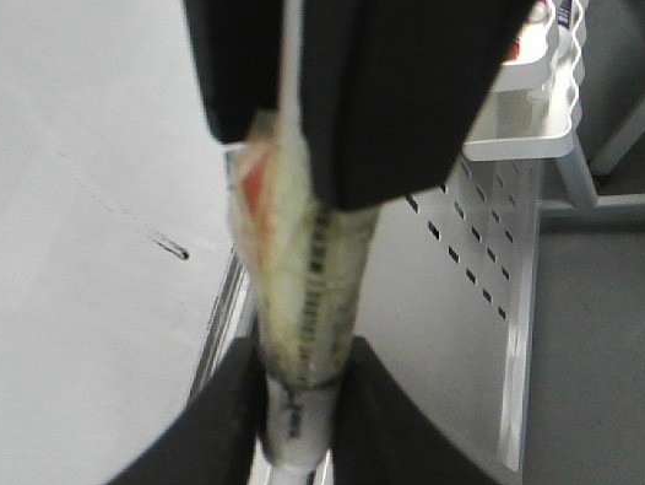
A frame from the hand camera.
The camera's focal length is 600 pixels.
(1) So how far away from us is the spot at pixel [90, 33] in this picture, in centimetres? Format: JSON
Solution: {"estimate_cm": 18.6}
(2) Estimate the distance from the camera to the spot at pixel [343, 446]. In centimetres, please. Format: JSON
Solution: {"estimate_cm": 9.5}
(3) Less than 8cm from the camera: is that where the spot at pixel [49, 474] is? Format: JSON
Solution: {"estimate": false}
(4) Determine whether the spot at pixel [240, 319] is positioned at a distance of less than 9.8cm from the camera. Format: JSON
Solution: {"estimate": false}
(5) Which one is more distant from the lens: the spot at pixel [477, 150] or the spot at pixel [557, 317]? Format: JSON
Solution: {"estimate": "spot at pixel [557, 317]"}
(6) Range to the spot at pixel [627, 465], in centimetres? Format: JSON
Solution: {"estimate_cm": 86.2}
